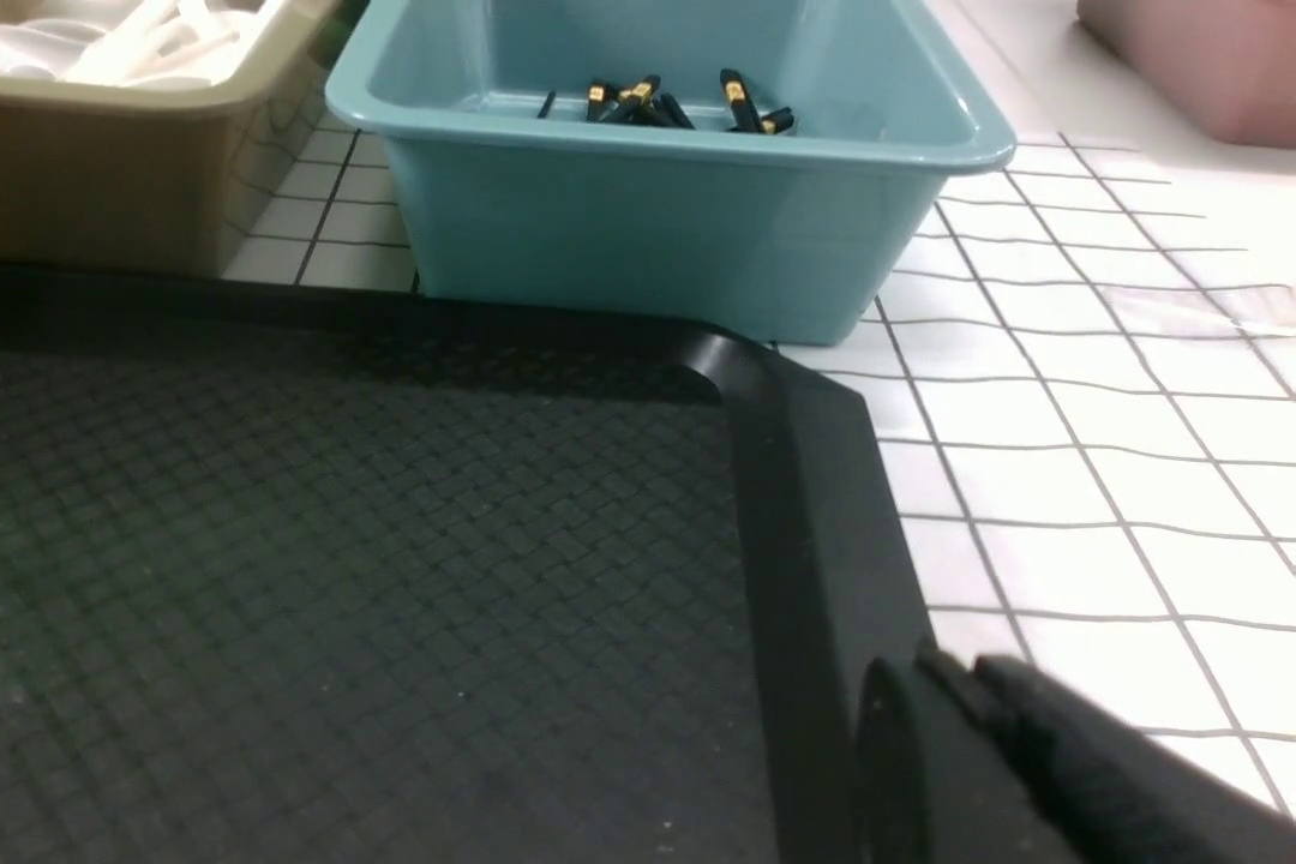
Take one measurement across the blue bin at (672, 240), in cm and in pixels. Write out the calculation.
Physical size ≈ 18.8 cm
Edge pixels: (391, 173), (978, 173)
Size in pixels = 978 − 391 = 587 px
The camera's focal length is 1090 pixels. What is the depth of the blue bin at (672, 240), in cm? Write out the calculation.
Distance = focal length × physical size ÷ size in pixels = 1090 × 18.8 ÷ 587 = 34.9 cm
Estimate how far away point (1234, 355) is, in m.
0.421
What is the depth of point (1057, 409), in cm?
38.9
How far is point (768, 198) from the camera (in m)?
0.357
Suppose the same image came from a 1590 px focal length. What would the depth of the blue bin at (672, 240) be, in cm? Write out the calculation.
Distance = focal length × physical size ÷ size in pixels = 1590 × 18.8 ÷ 587 = 50.9 cm
